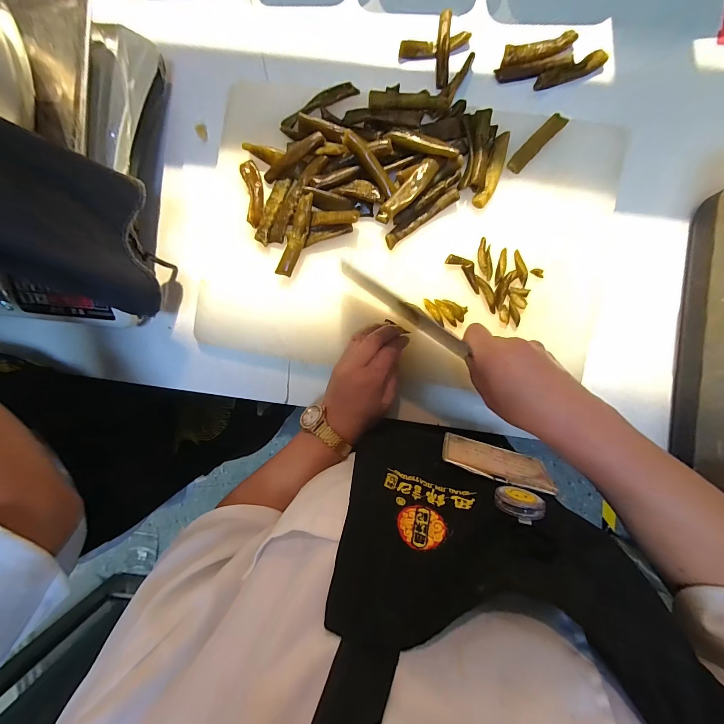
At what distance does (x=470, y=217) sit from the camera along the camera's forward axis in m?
0.38

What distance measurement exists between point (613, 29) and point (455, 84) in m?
0.20

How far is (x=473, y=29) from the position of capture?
0.40 meters

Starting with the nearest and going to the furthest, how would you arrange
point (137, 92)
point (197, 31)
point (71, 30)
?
1. point (71, 30)
2. point (137, 92)
3. point (197, 31)

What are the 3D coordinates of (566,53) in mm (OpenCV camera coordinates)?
(241, -362, 385)

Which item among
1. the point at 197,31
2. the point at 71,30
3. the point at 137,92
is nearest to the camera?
the point at 71,30

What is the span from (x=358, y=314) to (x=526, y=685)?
32.9 cm

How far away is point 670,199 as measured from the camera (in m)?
0.39

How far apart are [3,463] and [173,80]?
1.507ft

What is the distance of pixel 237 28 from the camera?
1.355ft

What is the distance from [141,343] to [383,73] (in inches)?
18.07

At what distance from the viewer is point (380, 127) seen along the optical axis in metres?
0.37

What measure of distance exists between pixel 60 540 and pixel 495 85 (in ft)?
2.12

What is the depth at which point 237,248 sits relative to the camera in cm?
39.8

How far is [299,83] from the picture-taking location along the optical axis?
41.9 centimetres

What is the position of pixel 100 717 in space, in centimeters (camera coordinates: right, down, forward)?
(-11.6, 15.8, 14.6)

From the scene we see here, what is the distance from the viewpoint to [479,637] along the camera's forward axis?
16.5 centimetres

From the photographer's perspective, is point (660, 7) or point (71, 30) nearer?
point (71, 30)

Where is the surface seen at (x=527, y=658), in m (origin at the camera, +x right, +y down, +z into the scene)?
(0.078, 0.139, 0.154)

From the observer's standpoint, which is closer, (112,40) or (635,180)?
(112,40)

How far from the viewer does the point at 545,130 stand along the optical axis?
37.1 centimetres

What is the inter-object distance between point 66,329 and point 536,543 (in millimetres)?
553
